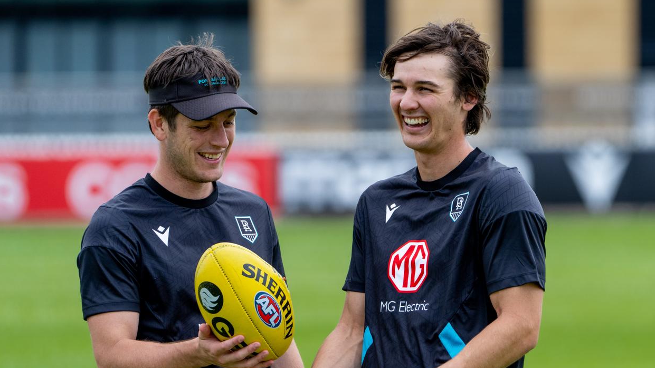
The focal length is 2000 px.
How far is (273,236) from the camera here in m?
9.30

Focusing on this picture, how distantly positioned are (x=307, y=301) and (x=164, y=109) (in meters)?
17.1

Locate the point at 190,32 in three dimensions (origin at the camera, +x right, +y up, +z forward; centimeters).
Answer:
(-475, 528, 6962)

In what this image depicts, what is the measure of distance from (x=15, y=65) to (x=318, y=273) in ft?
137

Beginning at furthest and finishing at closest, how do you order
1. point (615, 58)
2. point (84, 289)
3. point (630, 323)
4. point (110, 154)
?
point (615, 58) > point (110, 154) > point (630, 323) > point (84, 289)

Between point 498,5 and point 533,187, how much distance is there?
19355 mm

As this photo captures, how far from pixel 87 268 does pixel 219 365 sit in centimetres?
84

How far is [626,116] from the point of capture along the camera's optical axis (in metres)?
52.9

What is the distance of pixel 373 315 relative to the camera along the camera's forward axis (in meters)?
8.38

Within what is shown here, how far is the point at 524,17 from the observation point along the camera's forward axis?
211 ft

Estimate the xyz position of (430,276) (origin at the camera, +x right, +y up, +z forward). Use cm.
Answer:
(42, -37, 805)

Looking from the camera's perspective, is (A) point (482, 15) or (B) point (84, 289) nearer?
(B) point (84, 289)

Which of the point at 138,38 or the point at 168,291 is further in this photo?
the point at 138,38

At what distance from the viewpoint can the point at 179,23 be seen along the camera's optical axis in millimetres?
69748

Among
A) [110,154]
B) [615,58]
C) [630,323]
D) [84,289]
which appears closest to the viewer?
[84,289]

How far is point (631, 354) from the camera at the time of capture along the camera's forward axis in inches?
770

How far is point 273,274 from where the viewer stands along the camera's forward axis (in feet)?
26.3

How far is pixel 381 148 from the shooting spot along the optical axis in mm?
47250

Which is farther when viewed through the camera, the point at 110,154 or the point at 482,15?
the point at 482,15

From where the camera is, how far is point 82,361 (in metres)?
19.0

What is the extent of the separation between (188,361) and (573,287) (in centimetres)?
2094

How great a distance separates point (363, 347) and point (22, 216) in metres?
38.1

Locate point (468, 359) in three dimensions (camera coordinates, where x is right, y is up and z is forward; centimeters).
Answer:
(53, -66, 752)
